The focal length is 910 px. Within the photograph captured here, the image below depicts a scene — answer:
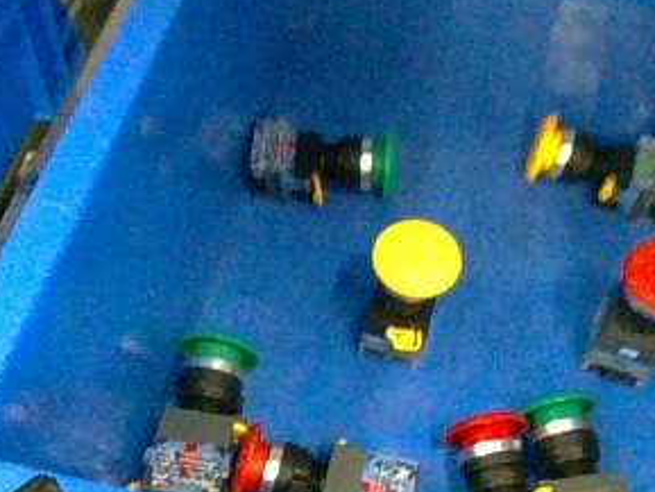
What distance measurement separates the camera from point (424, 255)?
1.319 ft

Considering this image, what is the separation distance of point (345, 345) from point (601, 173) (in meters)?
0.171

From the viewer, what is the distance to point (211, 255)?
0.440 m

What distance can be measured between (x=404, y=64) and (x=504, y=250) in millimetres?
145

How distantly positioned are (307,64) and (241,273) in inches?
6.07

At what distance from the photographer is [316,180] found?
47.6 centimetres

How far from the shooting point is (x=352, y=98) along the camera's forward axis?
1.752 ft

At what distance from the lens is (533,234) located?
48.1 centimetres

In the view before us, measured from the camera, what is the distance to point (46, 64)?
49.1 centimetres

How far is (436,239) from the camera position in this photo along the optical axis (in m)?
0.407

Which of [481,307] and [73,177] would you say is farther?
[481,307]

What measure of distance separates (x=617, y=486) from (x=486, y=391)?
0.080 meters

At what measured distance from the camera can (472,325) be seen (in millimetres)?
443

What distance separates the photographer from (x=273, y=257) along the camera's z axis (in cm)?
46.3

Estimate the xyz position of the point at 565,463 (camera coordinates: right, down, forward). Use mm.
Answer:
(100, 92, 374)

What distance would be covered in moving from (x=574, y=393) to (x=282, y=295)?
0.148 m

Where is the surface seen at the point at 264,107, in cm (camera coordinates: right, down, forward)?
(-3.4, -7.4, 49.8)

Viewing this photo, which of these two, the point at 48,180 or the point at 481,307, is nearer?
the point at 48,180

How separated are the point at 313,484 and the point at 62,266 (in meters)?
0.152

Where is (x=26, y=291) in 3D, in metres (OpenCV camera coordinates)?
(-0.081, 0.012, 0.244)
